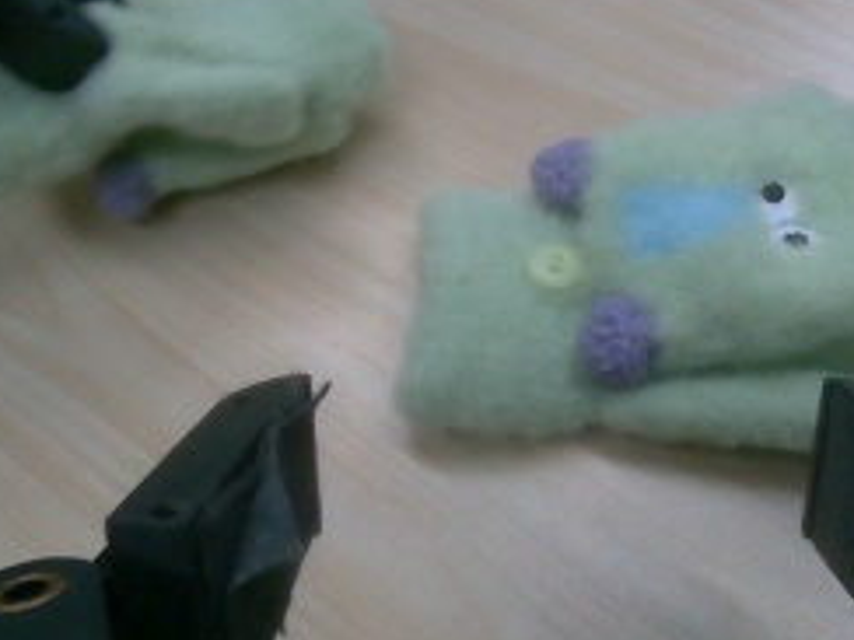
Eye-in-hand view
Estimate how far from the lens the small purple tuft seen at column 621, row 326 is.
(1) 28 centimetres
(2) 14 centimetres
(2) 14 centimetres

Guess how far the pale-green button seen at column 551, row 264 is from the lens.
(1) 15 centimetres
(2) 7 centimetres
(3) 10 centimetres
(1) 15 centimetres

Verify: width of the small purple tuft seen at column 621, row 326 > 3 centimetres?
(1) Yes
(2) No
(2) No

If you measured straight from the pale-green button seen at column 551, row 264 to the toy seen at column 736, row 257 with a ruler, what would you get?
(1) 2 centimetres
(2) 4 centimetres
(2) 4 centimetres

